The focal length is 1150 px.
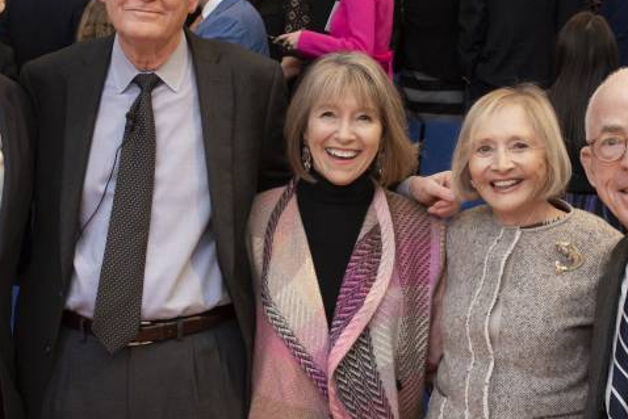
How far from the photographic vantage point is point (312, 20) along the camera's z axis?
6.87 metres

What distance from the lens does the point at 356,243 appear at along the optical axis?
9.51 feet

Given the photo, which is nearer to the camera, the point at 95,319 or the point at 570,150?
the point at 95,319

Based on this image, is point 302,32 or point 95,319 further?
point 302,32

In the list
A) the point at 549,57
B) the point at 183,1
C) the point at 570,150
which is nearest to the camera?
the point at 183,1

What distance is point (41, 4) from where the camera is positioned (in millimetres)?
6355

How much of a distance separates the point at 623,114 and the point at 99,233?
1.30 metres

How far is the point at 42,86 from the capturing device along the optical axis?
9.86 ft

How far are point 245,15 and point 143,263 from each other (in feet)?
7.87

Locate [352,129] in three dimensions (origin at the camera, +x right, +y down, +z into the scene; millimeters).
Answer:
(98, -203, 2908)

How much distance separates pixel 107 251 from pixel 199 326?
0.30 metres

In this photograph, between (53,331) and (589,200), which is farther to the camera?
(589,200)

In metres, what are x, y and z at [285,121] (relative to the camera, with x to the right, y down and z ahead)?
(-0.08, -0.24, 3.07)

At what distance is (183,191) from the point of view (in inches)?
114

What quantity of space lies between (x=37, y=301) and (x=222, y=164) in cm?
58

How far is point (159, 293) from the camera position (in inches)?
111

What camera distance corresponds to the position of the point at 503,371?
8.64ft

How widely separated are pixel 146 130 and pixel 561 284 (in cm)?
107

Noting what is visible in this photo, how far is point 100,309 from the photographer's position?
2773 mm

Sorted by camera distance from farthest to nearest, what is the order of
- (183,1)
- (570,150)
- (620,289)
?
(570,150) > (183,1) > (620,289)

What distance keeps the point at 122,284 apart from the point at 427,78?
14.3ft

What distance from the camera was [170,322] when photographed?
2.85 metres

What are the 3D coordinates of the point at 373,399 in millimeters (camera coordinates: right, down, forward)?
(145, 464, 2796)
